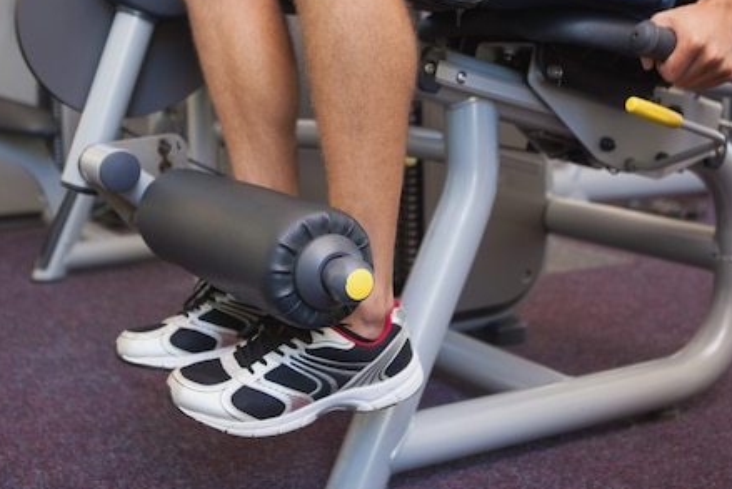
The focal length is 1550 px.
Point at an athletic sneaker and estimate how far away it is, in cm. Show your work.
Location: (299, 379)
Edges: (172, 396), (416, 359)
Span in pixels = √((416 - 172)² + (396 - 359)²) = 247 px
Physical span ≈ 27.9 cm
Depth = focal length · physical span / span in pixels = 1550 · 27.9 / 247 = 175.1 cm
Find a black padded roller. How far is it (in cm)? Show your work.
Location: (259, 246)
Edges: (142, 199), (371, 289)
Span in pixels = √((371 - 142)² + (289 - 199)²) = 246 px
Physical span ≈ 26.7 cm
Depth = focal length · physical span / span in pixels = 1550 · 26.7 / 246 = 168.2 cm
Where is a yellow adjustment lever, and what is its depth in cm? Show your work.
Location: (654, 112)
Edges: (627, 102), (682, 124)
Span in pixels = √((682 - 627)² + (124 - 102)²) = 59 px
Physical span ≈ 7.3 cm
Depth = focal length · physical span / span in pixels = 1550 · 7.3 / 59 = 191.8 cm
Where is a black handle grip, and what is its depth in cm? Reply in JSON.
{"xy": [666, 44], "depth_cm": 185.5}
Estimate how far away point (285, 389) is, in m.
1.74
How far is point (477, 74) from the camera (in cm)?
200.8
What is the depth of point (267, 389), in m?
1.73
